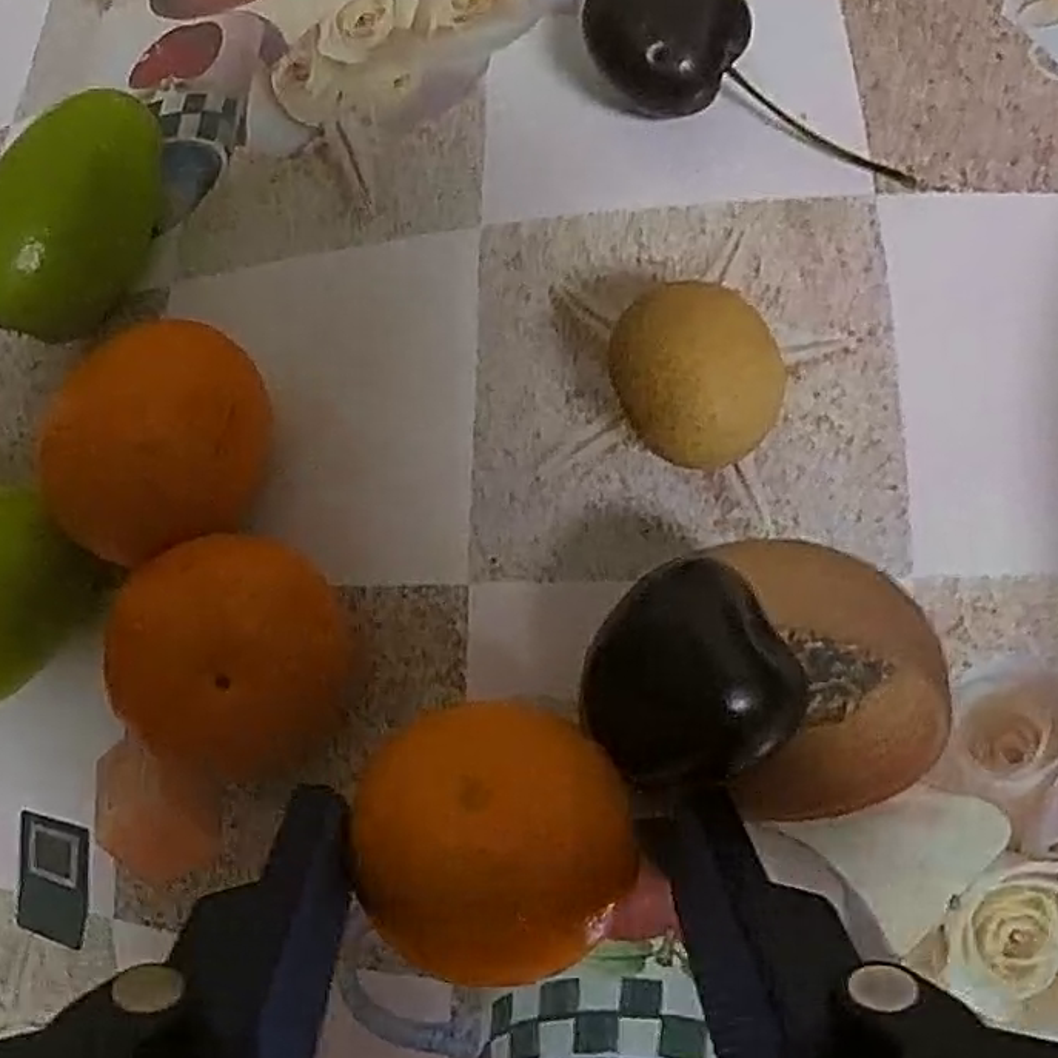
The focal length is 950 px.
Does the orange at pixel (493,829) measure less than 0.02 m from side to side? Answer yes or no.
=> No
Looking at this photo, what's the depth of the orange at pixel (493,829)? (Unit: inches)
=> 4.2 in or so.
